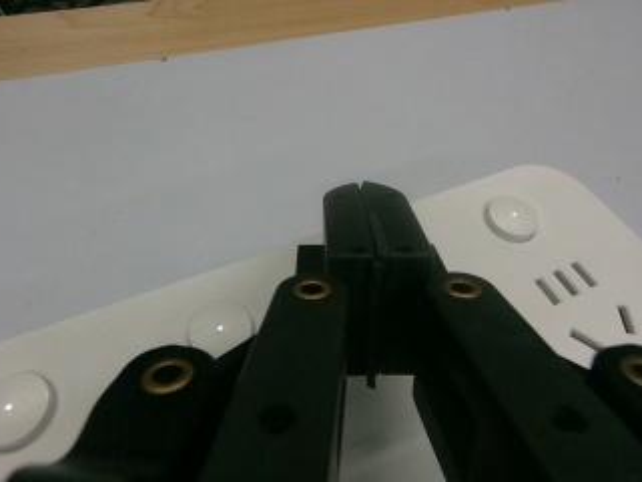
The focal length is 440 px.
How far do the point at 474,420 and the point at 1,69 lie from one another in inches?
11.06

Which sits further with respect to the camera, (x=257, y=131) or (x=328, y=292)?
(x=257, y=131)

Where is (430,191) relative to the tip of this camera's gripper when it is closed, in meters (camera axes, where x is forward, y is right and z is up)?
(0.060, 0.031, 0.021)

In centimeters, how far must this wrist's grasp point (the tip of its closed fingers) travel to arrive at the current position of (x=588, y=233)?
6.4

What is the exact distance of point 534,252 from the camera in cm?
11.6

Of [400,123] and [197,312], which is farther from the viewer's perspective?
[400,123]

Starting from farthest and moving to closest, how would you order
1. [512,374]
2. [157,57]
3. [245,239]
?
[157,57], [245,239], [512,374]

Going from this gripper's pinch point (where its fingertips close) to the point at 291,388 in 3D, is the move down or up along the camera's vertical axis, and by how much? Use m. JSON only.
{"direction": "down", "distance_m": 0.017}

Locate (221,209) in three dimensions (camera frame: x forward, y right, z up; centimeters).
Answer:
(16.0, -3.6, 1.1)

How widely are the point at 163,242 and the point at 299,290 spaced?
9.1 centimetres

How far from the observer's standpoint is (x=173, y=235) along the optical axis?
0.501ft

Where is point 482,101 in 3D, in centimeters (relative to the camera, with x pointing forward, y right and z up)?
(20.8, 7.8, 6.7)

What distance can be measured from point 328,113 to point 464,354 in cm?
15.4

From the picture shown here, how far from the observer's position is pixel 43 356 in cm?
9.3

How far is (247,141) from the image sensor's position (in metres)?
0.183

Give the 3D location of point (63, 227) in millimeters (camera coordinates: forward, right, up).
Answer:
(152, -90, 5)

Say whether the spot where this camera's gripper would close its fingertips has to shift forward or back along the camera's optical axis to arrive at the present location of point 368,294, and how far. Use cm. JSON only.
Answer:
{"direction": "back", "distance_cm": 2.9}

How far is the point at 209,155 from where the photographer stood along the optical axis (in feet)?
0.579

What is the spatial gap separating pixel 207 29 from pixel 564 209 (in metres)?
0.232

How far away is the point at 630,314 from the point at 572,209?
0.034 meters

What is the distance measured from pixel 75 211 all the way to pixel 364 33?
0.564 feet

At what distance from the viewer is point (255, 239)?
15.3 cm

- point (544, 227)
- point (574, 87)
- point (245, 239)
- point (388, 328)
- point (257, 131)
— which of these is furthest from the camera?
point (574, 87)

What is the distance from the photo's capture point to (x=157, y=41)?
255mm

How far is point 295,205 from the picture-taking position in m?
0.164

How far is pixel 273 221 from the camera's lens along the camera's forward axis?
0.158m

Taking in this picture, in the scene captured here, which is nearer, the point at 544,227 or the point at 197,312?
the point at 197,312
